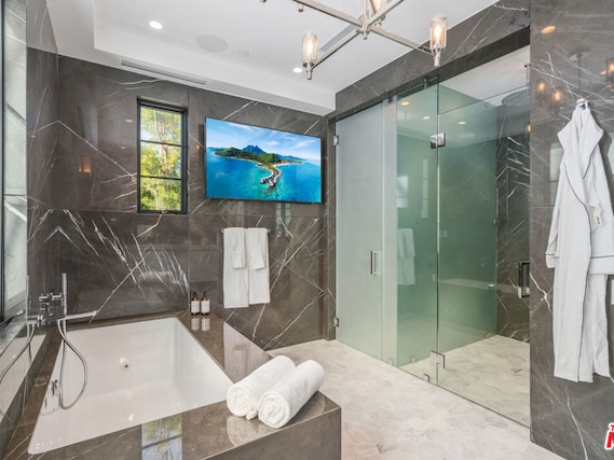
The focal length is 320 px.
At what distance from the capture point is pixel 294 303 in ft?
11.5

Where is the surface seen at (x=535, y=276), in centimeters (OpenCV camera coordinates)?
(137, 28, 191)

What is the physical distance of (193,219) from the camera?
116 inches

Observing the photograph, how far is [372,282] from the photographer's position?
3246 mm

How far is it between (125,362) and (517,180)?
3701 mm

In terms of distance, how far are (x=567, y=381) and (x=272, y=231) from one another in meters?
2.54

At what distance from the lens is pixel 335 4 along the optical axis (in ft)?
6.89

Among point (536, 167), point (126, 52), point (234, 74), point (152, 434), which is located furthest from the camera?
point (234, 74)

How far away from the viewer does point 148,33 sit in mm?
2460

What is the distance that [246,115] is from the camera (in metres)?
3.18

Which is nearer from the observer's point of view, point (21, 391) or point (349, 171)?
point (21, 391)

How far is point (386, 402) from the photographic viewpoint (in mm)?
2394

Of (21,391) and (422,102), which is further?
(422,102)

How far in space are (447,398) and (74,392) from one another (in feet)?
8.82

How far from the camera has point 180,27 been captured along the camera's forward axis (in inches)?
93.6

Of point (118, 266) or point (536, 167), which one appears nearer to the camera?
point (536, 167)

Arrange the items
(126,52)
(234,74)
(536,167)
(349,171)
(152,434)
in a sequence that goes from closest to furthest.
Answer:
(152,434)
(536,167)
(126,52)
(234,74)
(349,171)

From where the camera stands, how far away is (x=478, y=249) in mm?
3042

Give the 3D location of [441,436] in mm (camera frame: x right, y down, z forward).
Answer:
(840, 1290, 1999)

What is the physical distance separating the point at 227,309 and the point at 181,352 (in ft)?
2.17

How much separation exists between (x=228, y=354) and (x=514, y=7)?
2749 millimetres

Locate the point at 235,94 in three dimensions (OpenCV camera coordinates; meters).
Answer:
(-0.68, -1.30, 3.10)

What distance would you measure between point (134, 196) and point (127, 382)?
57.5 inches
